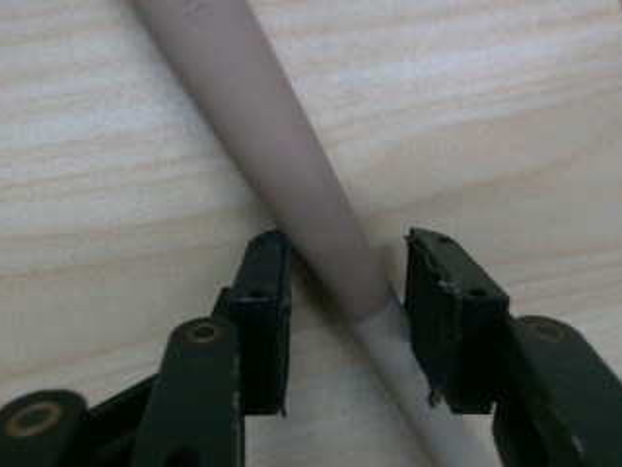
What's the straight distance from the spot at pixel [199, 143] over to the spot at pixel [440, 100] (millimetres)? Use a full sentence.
The actual distance between the spot at pixel [199, 143] and the spot at pixel [440, 100] is close to 65 mm.
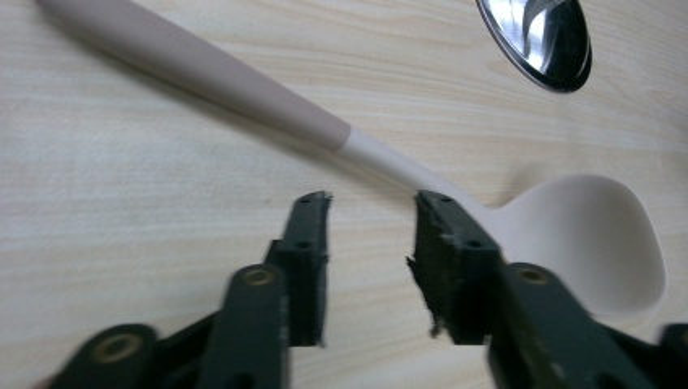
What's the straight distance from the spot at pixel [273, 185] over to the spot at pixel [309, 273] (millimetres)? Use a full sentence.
The actual distance between the spot at pixel [273, 185] and the spot at pixel [309, 273] is close to 90 mm.
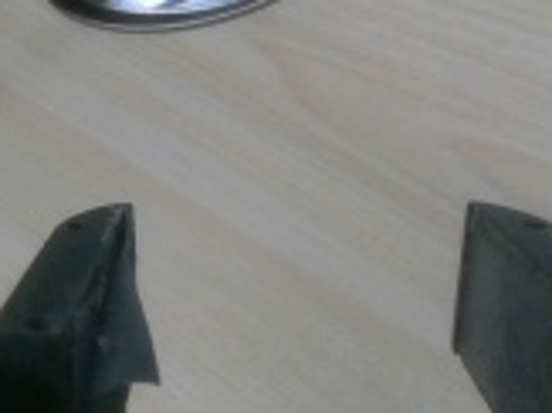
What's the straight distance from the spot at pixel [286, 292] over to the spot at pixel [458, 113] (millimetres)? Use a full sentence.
The actual distance between the spot at pixel [286, 292] and the spot at pixel [458, 113] is close to 87 mm.
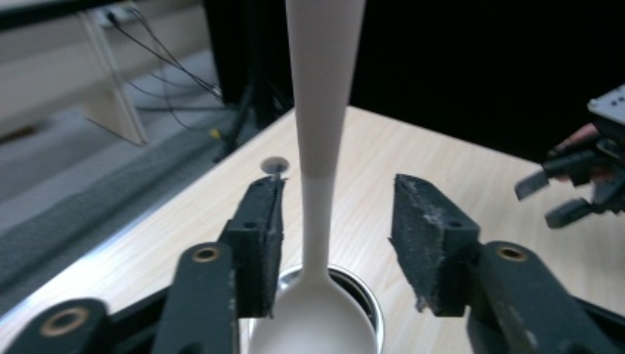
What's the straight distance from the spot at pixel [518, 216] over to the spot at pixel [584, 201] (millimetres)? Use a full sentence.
The actual distance between the spot at pixel [518, 216] and the spot at pixel [584, 201] is close to 157 mm.
